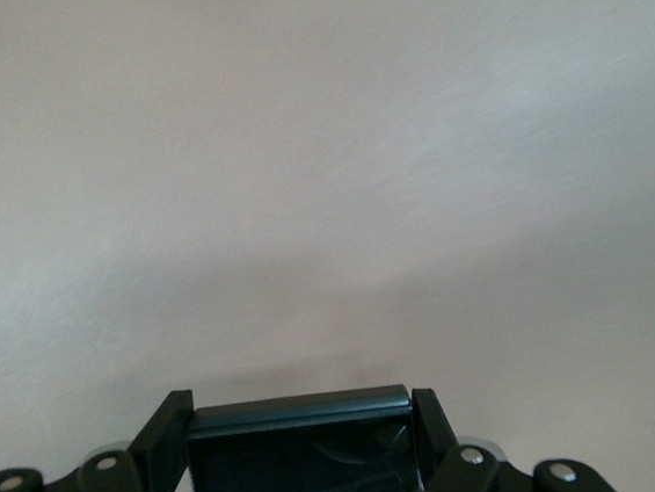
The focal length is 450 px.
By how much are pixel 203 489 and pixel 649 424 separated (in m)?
0.239

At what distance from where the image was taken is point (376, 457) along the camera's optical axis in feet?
0.485

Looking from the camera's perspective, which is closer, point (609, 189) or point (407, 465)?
point (407, 465)

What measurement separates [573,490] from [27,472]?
0.403 ft

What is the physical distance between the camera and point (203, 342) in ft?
0.805

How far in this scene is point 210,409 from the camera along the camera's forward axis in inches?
6.02

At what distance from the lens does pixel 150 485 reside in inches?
4.62

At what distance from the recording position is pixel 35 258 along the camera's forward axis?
0.800 ft

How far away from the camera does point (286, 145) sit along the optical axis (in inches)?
9.33

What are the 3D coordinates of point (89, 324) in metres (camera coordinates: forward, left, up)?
(0.246, 0.130, -0.043)

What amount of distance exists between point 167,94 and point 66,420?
0.617 feet

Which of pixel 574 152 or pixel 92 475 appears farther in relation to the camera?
pixel 574 152

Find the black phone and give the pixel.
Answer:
[299, 448]

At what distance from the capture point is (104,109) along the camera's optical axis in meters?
0.237

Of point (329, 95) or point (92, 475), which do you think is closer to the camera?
point (92, 475)

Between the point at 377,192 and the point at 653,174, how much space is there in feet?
0.484

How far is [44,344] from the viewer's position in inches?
9.74

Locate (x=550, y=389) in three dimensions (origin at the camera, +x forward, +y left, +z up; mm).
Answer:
(244, -122, -78)
